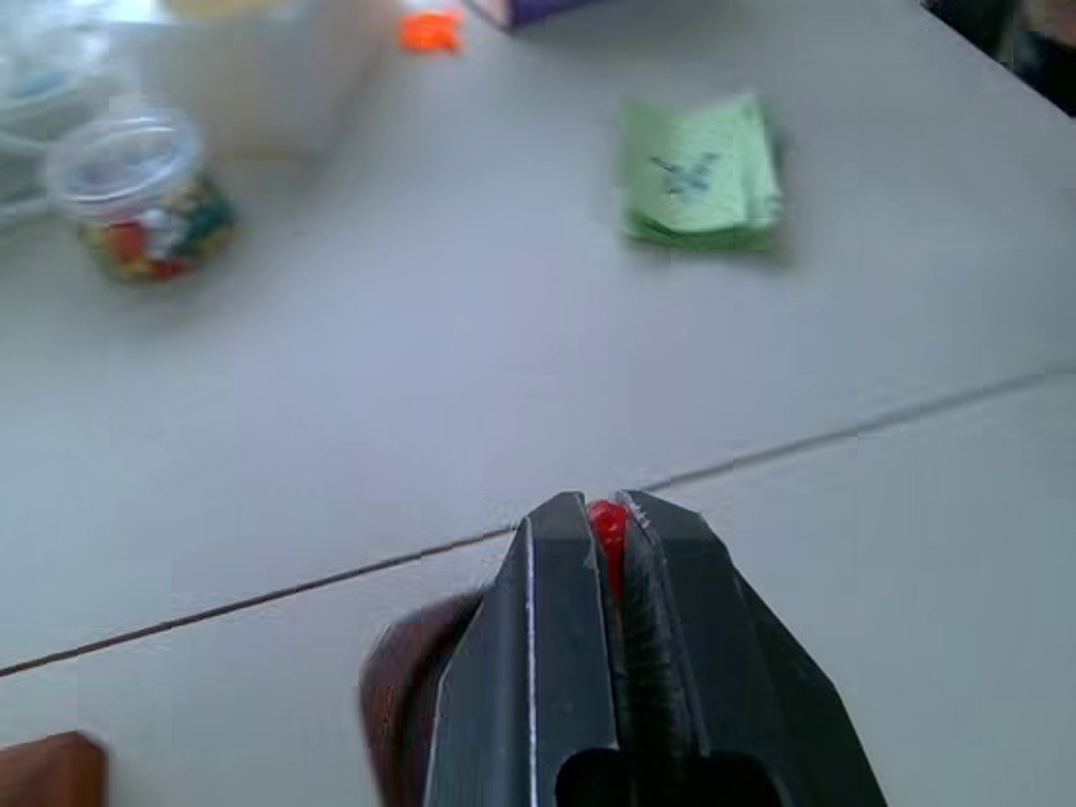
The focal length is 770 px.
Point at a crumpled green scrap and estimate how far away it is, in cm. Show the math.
Position in the image: (704, 172)
Opposite edges: (616, 173), (780, 173)
Apparent size = 780 − 616 = 164 px
True size ≈ 6.0 cm
Depth = focal length × true size / apparent size = 770 × 6.0 / 164 = 28.2 cm
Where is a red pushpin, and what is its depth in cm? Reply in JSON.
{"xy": [609, 523], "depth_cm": 8.8}
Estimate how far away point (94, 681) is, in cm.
20.2
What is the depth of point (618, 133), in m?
0.322
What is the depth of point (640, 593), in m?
0.075
